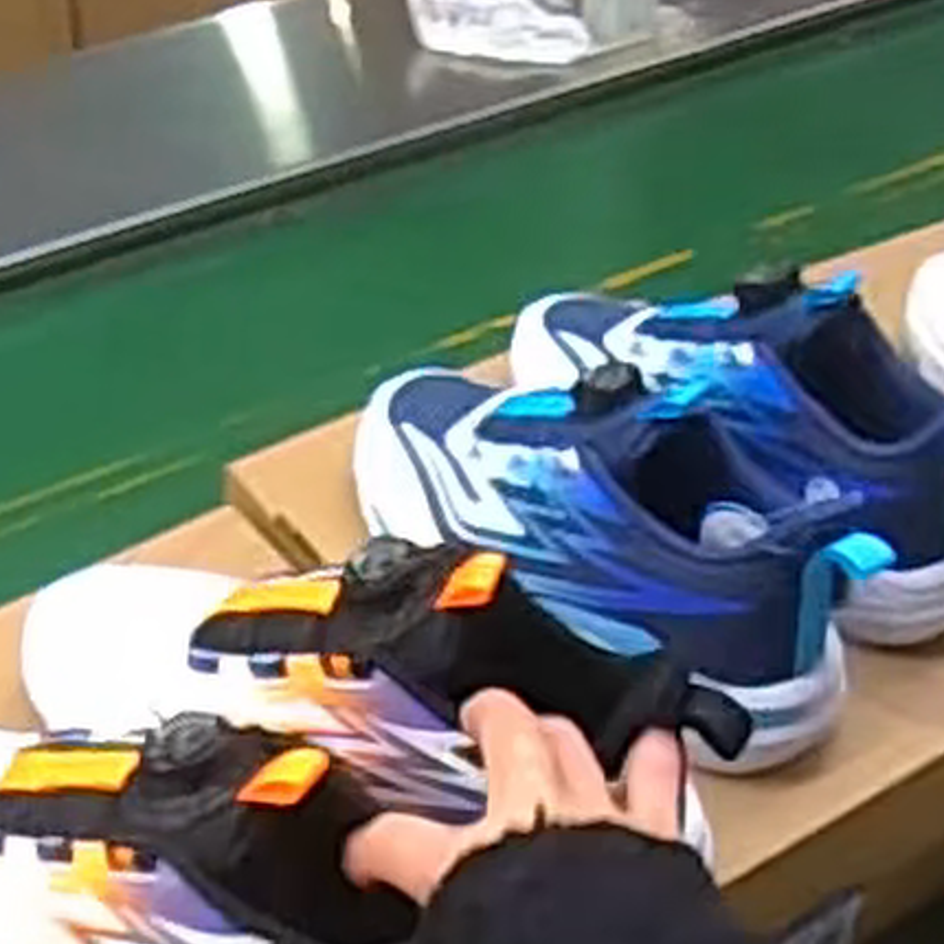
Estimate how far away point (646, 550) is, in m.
0.64
